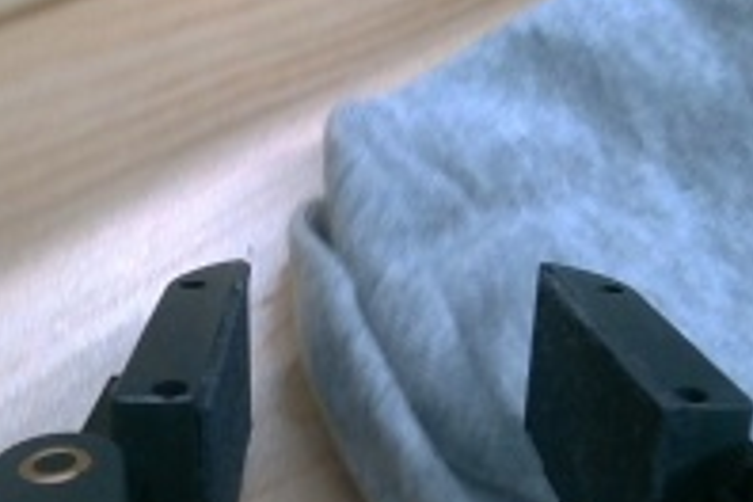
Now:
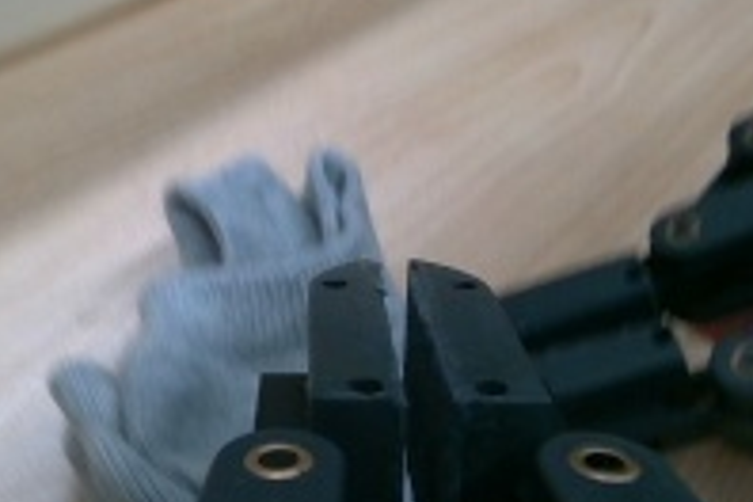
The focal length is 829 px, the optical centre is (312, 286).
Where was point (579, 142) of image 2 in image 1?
out of view
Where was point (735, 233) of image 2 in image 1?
moved
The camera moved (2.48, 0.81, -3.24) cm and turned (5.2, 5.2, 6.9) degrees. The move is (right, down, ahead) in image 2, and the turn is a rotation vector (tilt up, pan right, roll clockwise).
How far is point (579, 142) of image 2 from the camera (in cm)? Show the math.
Same point in image 1: out of view, so can't triangulate
Depth: about 21.9 cm
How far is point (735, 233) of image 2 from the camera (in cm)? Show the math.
Same point in image 1: it moved, so can't triangulate
Depth: about 12.2 cm
